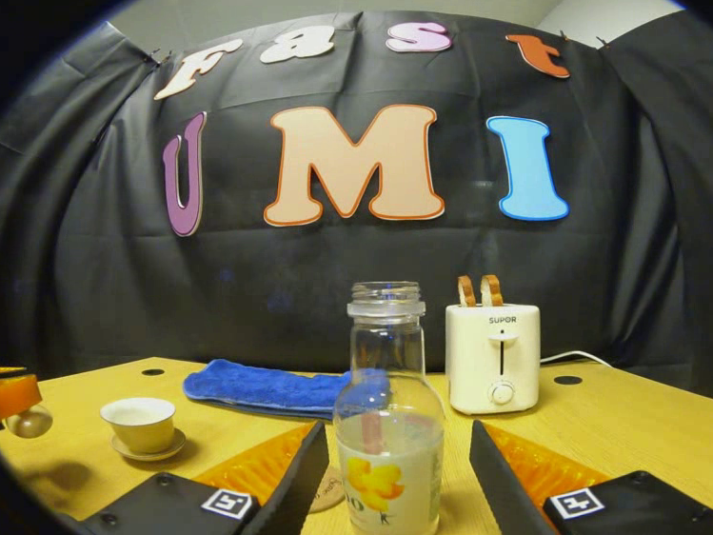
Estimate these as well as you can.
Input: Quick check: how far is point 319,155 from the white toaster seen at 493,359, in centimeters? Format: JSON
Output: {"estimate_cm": 59.0}
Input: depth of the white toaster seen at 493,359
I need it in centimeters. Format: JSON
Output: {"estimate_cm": 35.9}
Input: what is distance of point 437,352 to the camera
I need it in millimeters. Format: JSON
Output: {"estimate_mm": 607}
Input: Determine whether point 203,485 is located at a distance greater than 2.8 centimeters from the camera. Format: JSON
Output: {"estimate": true}
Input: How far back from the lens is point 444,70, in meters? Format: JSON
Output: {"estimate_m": 0.646}
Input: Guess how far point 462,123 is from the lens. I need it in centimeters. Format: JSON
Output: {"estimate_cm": 62.3}
